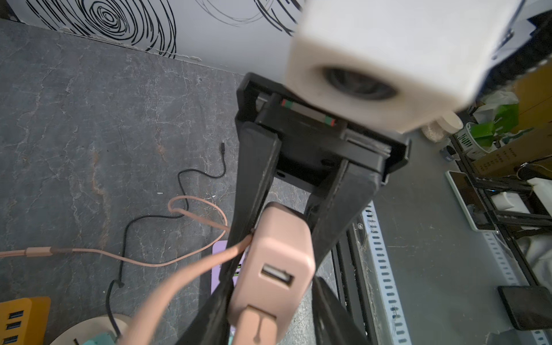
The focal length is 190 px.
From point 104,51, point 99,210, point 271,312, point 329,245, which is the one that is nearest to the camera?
point 271,312

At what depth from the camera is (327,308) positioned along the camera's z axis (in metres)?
0.071

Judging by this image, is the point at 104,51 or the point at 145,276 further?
the point at 104,51

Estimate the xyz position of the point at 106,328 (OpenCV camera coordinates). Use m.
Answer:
(-0.197, 0.168, 0.226)

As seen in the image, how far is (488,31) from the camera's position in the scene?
31mm

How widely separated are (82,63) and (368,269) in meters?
0.707

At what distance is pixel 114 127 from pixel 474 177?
0.939 m

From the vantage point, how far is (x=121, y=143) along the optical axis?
0.354m

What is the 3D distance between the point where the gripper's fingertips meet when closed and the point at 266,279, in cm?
2.7

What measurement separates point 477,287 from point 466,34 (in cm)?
64.2

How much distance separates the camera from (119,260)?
280 mm

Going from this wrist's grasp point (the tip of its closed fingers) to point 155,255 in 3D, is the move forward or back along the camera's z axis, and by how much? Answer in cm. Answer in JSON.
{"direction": "forward", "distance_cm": 20.0}

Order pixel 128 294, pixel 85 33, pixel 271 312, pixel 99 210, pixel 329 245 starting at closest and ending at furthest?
pixel 271 312, pixel 329 245, pixel 128 294, pixel 99 210, pixel 85 33

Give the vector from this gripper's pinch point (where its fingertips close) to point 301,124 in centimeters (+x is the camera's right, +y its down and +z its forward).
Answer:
(1.5, -7.5, 0.5)

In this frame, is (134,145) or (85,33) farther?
(85,33)

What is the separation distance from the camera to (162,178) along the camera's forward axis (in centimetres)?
34.7

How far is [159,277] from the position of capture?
284 mm

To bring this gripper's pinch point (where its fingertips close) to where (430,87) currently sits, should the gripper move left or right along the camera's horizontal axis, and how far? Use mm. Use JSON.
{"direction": "right", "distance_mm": 29}

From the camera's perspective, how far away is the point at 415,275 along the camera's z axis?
15.76 inches

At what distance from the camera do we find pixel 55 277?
0.831 ft

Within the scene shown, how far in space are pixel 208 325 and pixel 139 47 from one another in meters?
0.676

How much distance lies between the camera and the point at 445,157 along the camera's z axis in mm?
609

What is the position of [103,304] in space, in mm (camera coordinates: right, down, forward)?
(-226, 160, 255)

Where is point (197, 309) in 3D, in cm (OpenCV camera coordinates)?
(-11.1, 18.2, 28.0)

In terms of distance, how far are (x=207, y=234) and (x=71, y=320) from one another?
0.183 metres

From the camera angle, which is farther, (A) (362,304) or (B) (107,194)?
(A) (362,304)

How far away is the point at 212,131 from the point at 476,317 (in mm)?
665
